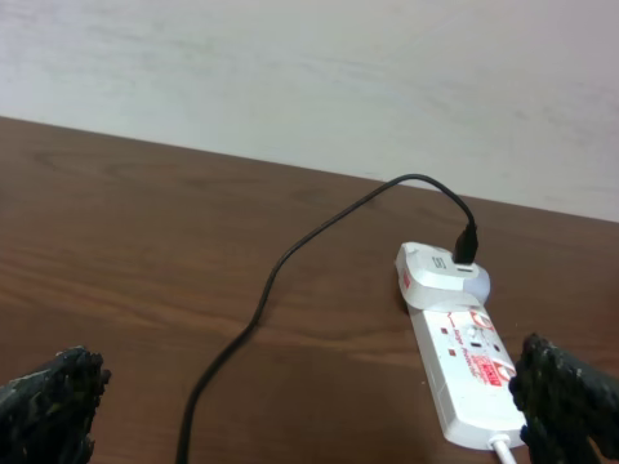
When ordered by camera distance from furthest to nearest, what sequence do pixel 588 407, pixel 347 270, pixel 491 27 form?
pixel 491 27, pixel 347 270, pixel 588 407

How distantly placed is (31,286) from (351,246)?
0.297 meters

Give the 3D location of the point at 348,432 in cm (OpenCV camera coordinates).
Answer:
(2.5, 12.7, 26.6)

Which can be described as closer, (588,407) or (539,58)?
(588,407)

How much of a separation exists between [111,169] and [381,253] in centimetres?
34.3

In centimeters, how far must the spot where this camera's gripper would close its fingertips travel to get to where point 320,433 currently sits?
19.1

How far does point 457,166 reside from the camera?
618 mm

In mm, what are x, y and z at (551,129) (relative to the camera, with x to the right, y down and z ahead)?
(335, -142, 587)

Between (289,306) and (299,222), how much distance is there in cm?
14.5

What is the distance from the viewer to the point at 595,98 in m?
0.564

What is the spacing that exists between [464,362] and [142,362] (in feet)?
0.745

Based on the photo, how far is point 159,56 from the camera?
1.781 ft

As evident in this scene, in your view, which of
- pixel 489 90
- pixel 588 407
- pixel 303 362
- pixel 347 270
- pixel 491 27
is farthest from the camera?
pixel 489 90

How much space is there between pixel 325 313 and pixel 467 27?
0.406 m

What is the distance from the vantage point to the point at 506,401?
27.9cm

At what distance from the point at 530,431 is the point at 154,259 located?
0.344 m

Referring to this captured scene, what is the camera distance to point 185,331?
0.312 m

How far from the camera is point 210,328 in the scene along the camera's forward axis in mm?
321

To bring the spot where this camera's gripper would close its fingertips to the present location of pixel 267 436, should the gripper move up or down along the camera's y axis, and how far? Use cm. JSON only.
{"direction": "down", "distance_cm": 9.0}

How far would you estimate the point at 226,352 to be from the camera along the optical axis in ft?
0.989

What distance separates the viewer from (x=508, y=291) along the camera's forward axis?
43.6cm

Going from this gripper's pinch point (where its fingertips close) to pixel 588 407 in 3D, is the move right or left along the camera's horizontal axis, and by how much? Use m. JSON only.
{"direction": "right", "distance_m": 0.052}

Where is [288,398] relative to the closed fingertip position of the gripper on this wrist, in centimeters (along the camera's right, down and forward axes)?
(-1.1, 7.7, 18.5)

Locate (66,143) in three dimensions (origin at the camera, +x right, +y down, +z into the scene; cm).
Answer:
(-32.9, -12.0, 55.2)

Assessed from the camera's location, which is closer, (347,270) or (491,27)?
(347,270)

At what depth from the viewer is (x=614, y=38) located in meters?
0.525

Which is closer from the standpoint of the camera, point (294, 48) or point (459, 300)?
point (459, 300)
